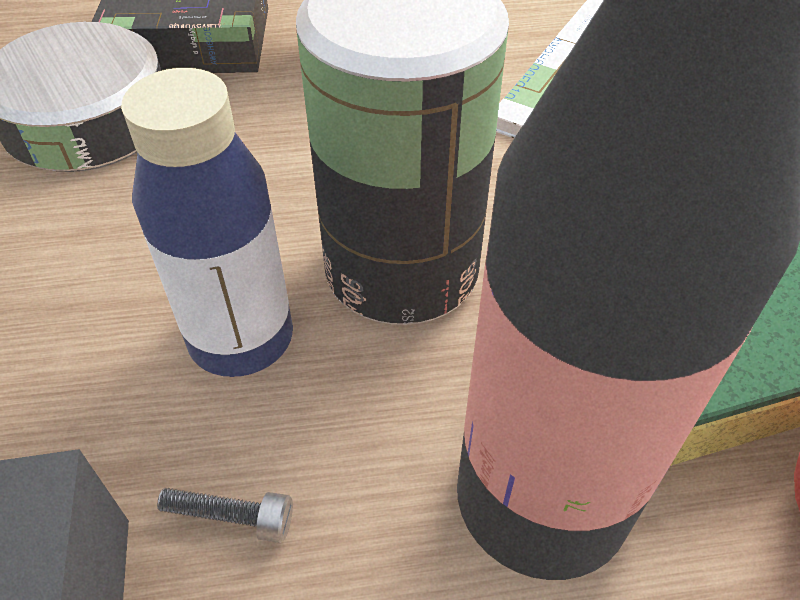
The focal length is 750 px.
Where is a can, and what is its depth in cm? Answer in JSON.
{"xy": [402, 146], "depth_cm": 22.9}
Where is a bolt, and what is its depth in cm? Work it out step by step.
Location: (233, 510)
Edge pixels: (158, 498), (290, 520)
Span in pixels = sqrt((290 - 158)^2 + (520 - 498)^2) = 134 px
Real span: about 4.4 cm
Distance from the camera = focal length * real span / span in pixels = 750 * 4.4 / 134 = 24.6 cm
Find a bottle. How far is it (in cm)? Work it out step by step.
Location: (207, 222)
Edge pixels: (147, 244), (269, 199)
Span in pixels = sqrt((269 - 147)^2 + (244 - 199)^2) = 130 px
Real span: about 4.1 cm
Distance from the camera = focal length * real span / span in pixels = 750 * 4.1 / 130 = 23.7 cm
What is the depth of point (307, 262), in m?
0.326
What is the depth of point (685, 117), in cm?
11.5
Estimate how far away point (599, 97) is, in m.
0.122
